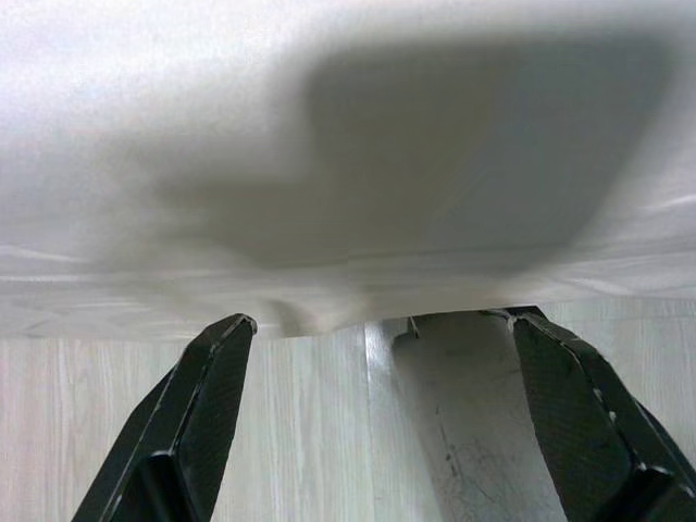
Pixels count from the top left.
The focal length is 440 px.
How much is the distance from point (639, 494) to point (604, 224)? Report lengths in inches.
2.1 in.
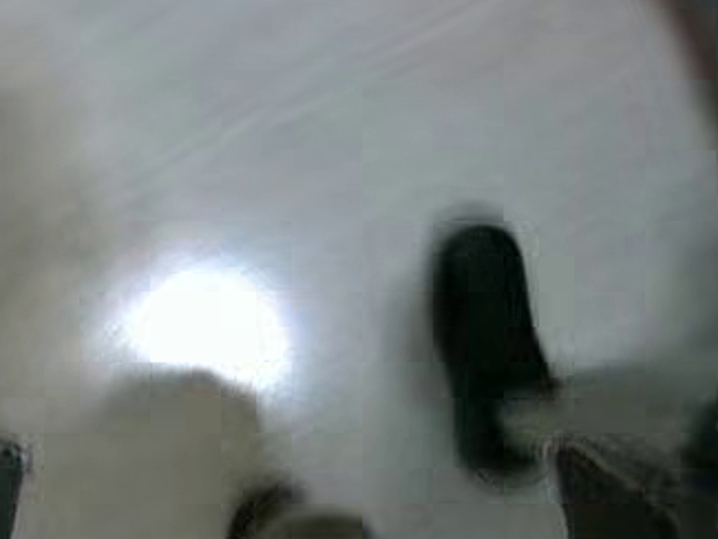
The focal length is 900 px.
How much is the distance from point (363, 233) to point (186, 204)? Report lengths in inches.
5.0 in.
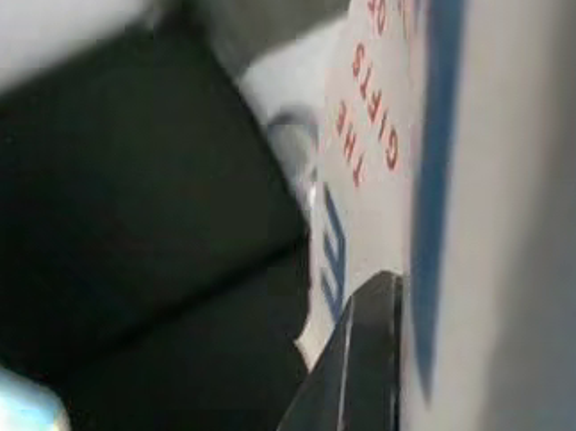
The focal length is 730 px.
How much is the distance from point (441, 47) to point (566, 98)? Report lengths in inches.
0.4 in.
